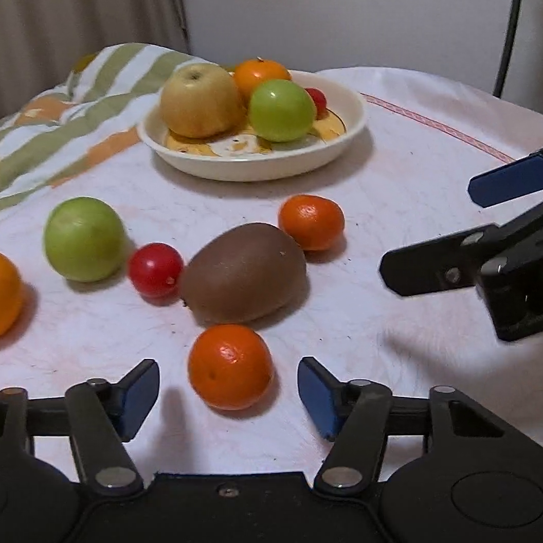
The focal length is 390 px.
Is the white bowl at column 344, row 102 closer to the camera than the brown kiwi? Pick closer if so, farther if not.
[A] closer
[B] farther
B
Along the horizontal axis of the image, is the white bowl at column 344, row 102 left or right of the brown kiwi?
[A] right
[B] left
A
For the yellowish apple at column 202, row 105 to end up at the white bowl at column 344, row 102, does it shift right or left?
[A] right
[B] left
A
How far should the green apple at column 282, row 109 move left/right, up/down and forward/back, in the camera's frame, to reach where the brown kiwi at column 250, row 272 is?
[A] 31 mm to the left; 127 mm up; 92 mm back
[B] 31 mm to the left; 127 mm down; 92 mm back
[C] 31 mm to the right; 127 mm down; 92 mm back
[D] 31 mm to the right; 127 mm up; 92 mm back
B
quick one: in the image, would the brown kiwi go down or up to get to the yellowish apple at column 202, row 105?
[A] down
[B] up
B
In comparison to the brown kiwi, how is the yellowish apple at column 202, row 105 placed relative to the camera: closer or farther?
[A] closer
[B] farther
B
